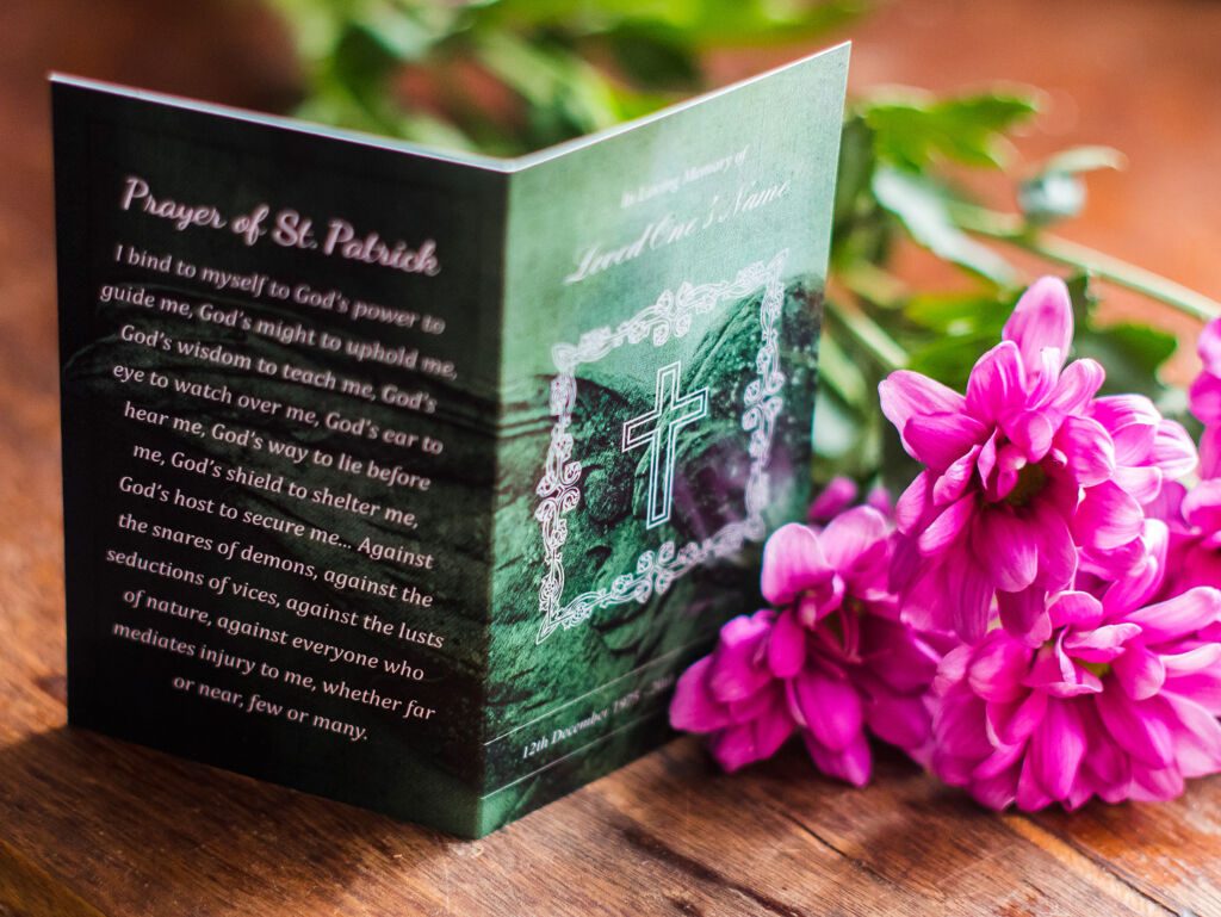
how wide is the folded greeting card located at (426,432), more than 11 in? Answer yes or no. no
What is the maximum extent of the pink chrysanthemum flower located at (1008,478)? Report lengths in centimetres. 5 cm
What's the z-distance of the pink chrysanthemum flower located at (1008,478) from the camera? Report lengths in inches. 11 in
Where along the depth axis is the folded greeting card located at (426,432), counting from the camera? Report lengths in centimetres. 28 cm
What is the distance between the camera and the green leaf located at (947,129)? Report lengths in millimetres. 410 mm
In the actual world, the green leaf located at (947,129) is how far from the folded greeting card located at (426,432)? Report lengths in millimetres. 164 mm
